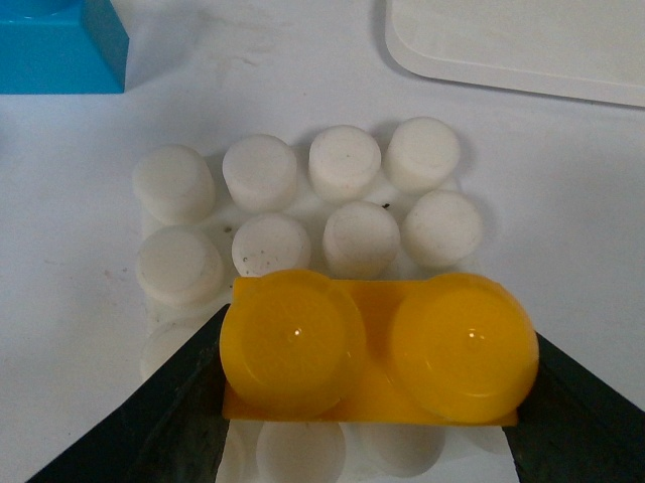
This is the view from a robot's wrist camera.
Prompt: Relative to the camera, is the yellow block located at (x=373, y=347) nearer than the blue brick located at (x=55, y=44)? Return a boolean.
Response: true

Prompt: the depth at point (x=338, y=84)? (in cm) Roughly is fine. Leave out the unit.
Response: 19

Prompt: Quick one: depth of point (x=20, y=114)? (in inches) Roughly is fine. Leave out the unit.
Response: 7

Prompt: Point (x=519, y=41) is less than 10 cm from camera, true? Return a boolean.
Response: false

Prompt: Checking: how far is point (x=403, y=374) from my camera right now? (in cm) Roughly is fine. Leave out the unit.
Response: 7

